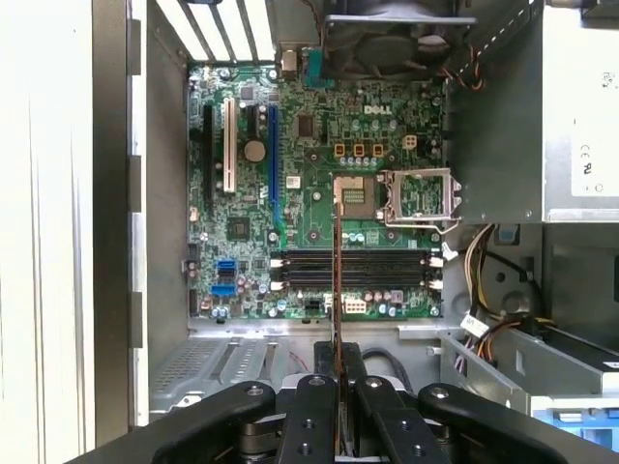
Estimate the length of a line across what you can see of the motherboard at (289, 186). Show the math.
Real span ≈ 24.4 cm
Edges: (188, 186), (445, 186)
Span in the image = 445 − 188 = 257 px
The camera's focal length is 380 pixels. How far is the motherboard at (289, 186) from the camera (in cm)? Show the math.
Depth = focal length × real span / span in the image = 380 × 24.4 / 257 = 36.1 cm
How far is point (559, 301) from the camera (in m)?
0.354
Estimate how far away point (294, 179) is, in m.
0.365
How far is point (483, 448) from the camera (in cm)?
9.3
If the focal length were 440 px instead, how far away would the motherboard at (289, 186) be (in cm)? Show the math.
Depth = focal length × real span / span in the image = 440 × 24.4 / 257 = 41.8 cm
